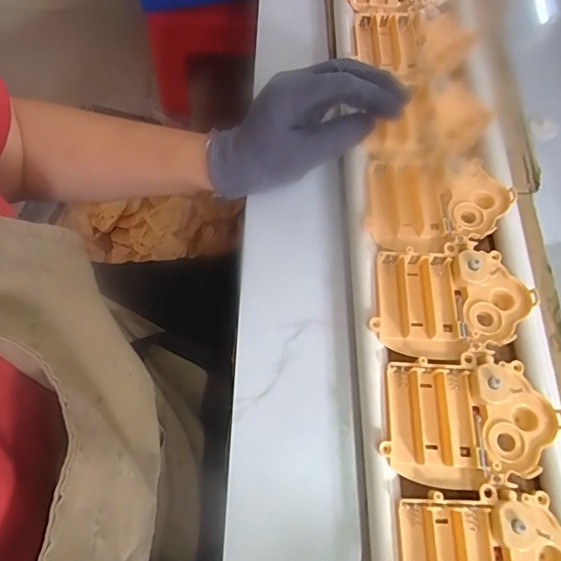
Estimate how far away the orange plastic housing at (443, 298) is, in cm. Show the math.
Opposite edges: (374, 303), (535, 303)
Actual size ≈ 10.5 cm
Size in the image = 535 − 374 = 161 px
Focal length ≈ 470 px
Distance from the camera = focal length × actual size / size in the image = 470 × 10.5 / 161 = 30.7 cm
